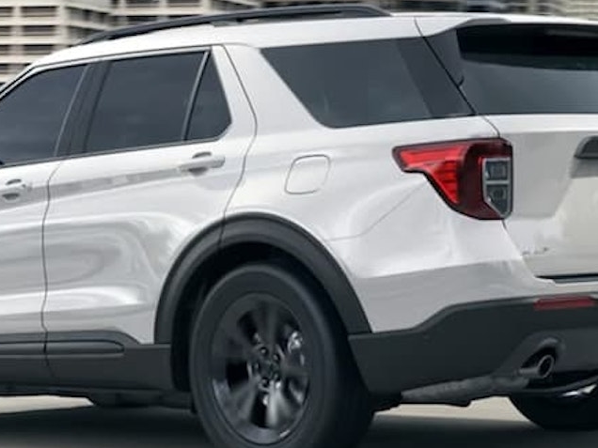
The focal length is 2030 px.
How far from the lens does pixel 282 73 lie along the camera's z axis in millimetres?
7504

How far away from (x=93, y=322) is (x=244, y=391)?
2.84ft

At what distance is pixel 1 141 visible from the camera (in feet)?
28.7

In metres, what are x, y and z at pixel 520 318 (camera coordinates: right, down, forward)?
(0.74, 0.32, 6.78)

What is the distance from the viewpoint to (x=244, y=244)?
24.2 feet

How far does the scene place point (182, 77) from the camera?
793cm

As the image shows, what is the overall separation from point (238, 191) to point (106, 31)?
149 centimetres

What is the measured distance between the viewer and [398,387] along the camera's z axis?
22.8 feet

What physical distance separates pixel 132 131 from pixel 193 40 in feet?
1.46

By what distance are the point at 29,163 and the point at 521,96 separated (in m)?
2.36

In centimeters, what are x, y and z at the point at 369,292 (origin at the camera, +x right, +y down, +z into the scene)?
(24, 23, 693)

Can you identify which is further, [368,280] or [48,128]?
[48,128]

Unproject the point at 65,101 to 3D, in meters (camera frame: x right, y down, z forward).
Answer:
(-0.98, -0.51, 8.46)

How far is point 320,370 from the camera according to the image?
705cm

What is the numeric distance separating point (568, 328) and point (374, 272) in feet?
2.22

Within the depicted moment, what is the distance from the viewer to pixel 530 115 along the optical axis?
23.0ft

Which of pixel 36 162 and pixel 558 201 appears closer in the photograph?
pixel 558 201

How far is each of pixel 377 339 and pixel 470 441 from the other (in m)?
1.78

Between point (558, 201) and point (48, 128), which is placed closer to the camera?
point (558, 201)

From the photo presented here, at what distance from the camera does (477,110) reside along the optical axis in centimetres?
701

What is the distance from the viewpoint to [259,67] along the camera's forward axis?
760 cm
